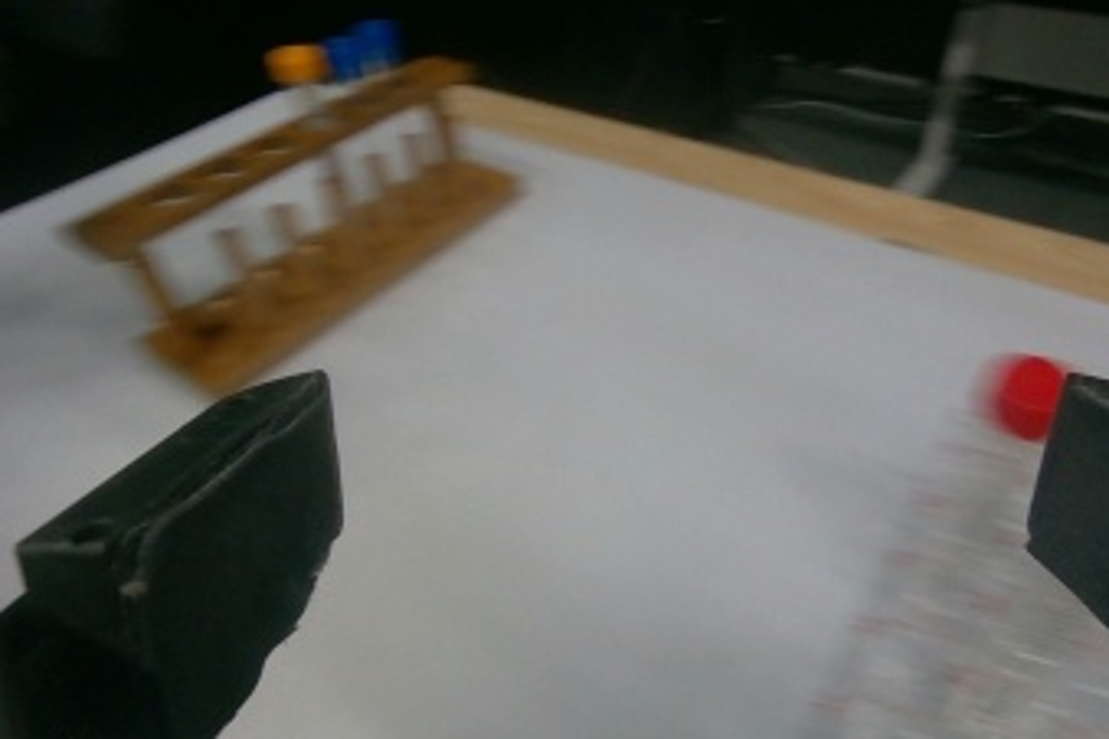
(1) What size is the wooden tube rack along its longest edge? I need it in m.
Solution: 0.193 m
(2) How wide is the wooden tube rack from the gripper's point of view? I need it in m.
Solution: 0.102 m
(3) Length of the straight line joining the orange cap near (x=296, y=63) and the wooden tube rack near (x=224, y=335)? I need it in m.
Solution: 0.145 m
